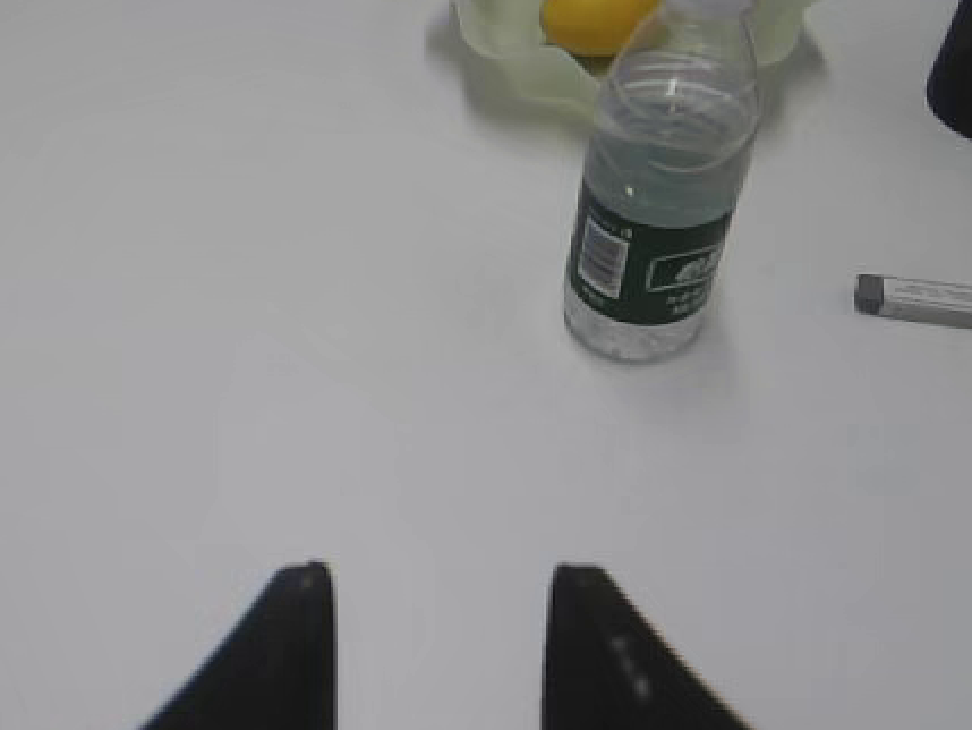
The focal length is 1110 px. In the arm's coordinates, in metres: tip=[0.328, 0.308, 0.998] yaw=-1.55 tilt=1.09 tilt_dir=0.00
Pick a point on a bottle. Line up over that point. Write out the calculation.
Bottle: pixel (662, 184)
Where the gripper would land: below the image
Error right in the image ≈ 0.088 m
Error up in the image ≈ 0.249 m
Image right, in the arm's axes = (cos(yaw), sin(yaw)) = (cos(-1.55), sin(-1.55)) = (0.021, -1.000)
Image up, in the arm's axes = (-sin(yaw), cos(yaw)) = (1.000, 0.021)
Move = error right * image right + error up * image up = 0.088 * (0.021, -1.000) + 0.249 * (1.000, 0.021) = (0.251, -0.083) m
Target = tip + move = (0.328, 0.308) + (0.251, -0.083) = (0.579, 0.225) m
Distance to move = sqrt(0.251^2 + (-0.083)^2) = 0.264 m
Lined up already (within 0.02 m)? 0.264 >= 0.02, so no
